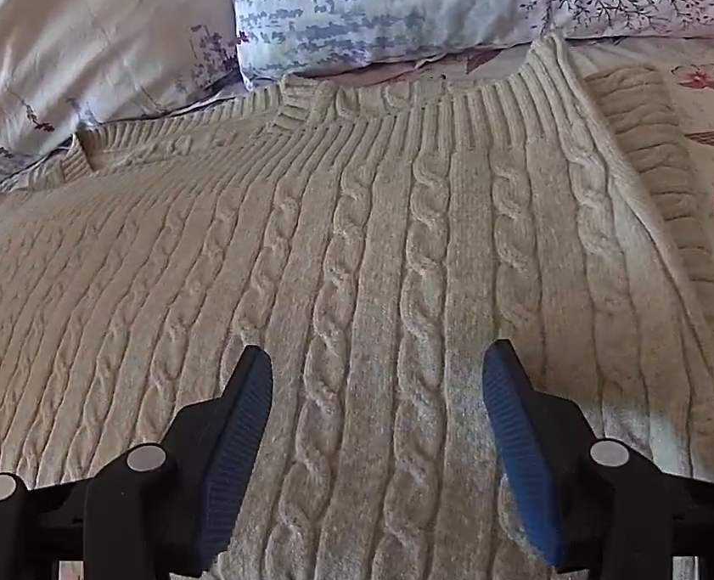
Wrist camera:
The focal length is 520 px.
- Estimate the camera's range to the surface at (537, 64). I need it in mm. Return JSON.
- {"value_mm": 191}
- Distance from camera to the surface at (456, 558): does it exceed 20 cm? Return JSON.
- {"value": false}
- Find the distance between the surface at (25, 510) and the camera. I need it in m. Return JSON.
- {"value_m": 0.067}
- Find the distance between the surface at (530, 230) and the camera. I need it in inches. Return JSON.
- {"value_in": 5.9}
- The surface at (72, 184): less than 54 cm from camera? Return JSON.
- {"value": true}
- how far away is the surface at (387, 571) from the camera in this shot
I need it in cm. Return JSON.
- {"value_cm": 11.0}
